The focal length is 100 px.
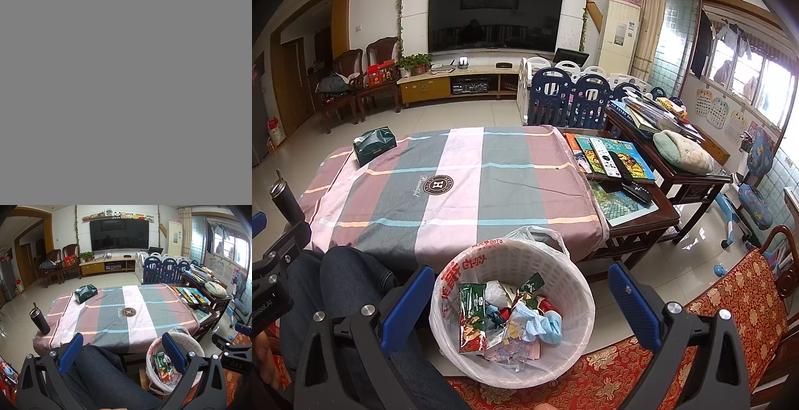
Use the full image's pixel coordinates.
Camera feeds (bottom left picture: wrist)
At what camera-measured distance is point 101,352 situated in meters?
0.341

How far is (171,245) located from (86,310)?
2.908m

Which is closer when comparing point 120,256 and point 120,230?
point 120,230

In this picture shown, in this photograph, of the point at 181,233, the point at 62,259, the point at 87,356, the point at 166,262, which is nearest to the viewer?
the point at 87,356

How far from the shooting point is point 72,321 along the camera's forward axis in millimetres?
474

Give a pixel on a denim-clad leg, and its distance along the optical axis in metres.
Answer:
(102, 372), 0.234 metres

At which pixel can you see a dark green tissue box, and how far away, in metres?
[86, 293], 0.637 metres

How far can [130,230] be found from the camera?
2.098 meters

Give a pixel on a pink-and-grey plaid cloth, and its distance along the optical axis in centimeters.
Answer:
[120, 312], 55.2 centimeters

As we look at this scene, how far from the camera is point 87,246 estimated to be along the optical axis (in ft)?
7.437

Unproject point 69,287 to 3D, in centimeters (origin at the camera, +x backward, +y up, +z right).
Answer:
(-201.4, 43.3, -122.3)

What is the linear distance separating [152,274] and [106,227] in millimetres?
1847

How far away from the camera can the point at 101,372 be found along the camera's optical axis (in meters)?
0.233

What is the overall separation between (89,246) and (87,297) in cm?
243.0

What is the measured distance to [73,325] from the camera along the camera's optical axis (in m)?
0.466

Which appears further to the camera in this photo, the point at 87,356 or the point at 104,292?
the point at 104,292

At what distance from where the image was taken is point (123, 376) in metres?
0.240

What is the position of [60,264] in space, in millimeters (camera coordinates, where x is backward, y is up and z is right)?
(-2090, 1148, -1693)

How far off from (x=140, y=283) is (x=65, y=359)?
203.7 centimetres

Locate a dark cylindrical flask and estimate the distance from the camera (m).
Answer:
(39, 320), 0.356 m

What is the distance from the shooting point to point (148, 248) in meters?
2.493
